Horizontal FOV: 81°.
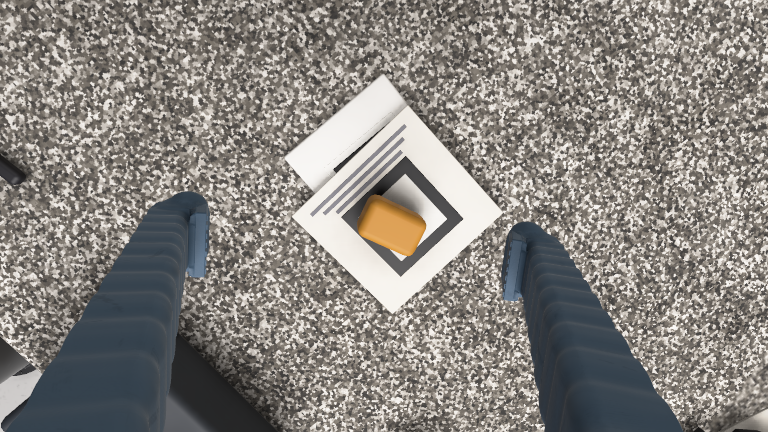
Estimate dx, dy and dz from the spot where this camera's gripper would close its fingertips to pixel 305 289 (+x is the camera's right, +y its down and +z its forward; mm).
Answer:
(-68, 61, 181)

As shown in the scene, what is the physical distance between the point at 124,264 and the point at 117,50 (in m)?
0.36

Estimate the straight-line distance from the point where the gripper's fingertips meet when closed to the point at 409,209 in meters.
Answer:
0.17

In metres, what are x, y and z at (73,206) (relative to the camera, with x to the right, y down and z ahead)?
(-0.309, -0.009, 0.452)

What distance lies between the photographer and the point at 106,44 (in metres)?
0.43

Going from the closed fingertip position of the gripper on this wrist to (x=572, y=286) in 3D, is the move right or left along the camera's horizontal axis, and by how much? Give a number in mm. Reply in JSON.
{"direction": "right", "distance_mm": 96}

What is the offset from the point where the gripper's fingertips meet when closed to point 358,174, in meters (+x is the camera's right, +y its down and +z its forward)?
(-0.009, -0.058, 0.151)

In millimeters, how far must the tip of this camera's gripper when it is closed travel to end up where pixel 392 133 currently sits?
177

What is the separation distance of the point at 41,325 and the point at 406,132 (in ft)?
1.40

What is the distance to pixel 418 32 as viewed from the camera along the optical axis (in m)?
0.45

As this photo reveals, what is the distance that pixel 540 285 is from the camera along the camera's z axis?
197 mm

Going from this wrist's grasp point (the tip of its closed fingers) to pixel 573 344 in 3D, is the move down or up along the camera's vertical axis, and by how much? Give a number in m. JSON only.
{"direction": "down", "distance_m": 0.021}

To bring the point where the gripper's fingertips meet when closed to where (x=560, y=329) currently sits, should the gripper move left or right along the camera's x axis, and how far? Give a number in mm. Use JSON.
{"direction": "right", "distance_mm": 72}

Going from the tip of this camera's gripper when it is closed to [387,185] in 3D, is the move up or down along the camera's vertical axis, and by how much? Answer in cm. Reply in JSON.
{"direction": "up", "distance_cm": 4.8}

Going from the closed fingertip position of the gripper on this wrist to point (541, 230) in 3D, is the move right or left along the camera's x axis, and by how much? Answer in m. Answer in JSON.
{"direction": "right", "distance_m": 0.116}

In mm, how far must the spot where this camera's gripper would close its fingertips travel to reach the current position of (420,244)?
180

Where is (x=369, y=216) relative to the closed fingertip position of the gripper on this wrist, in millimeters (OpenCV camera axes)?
(3, -17, 119)

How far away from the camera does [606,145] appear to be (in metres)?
0.48

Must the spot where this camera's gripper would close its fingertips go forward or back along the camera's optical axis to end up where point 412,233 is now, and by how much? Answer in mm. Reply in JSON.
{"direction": "forward", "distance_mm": 125}

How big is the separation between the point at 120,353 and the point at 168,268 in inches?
2.59
